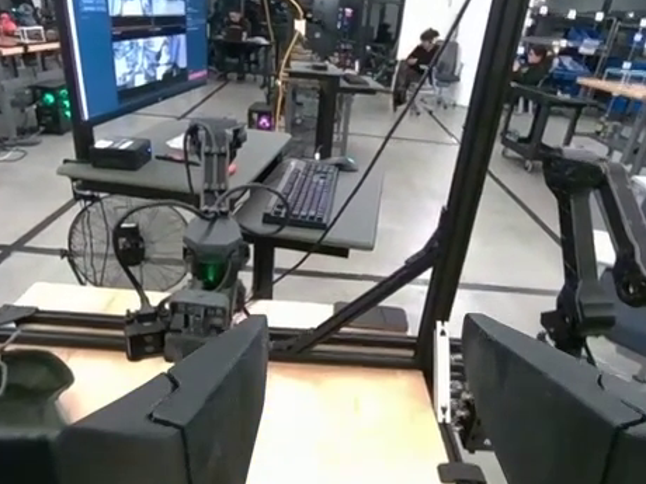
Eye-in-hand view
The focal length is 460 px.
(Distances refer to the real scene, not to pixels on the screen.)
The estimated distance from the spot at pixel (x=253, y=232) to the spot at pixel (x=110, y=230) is 126.1 cm.
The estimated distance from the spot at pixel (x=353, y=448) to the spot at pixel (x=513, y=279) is 254.4 cm.
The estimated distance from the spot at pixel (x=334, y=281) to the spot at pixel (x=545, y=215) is 235.6 cm.
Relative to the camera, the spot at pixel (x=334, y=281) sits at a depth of 267.0 cm.
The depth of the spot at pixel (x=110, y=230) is 202.1 cm.
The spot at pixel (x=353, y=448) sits 63.0 cm from the camera.
